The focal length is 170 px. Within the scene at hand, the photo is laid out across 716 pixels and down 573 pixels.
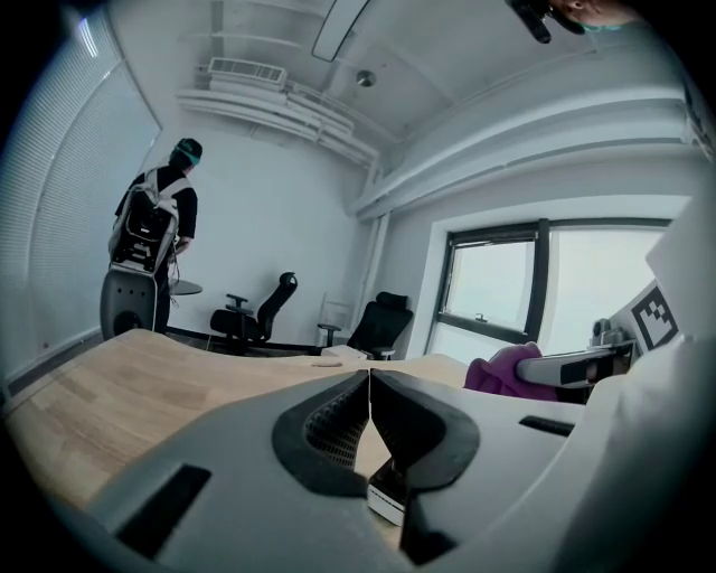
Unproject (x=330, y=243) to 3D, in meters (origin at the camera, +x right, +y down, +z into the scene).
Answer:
(-0.440, -0.576, 2.153)

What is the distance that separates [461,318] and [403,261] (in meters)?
0.824

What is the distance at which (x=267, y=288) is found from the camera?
1.818 m

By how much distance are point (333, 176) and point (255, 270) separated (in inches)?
63.77

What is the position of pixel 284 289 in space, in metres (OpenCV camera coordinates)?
(-0.826, 0.021, 1.665)

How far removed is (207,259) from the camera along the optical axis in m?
1.448

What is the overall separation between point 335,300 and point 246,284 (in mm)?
1103

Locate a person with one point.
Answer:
[188,207]

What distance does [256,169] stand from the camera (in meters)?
1.610

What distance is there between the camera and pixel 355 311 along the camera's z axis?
208.3 centimetres

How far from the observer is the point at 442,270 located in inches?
63.77

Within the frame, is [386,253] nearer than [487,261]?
No

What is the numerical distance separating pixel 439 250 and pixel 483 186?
70.9 centimetres

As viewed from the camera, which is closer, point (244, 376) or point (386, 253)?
point (244, 376)

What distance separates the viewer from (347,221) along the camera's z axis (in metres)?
2.235

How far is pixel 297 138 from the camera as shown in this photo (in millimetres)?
1783

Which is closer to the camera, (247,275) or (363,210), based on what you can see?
(247,275)

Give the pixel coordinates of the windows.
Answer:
(526, 292)

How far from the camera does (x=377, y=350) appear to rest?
1037mm
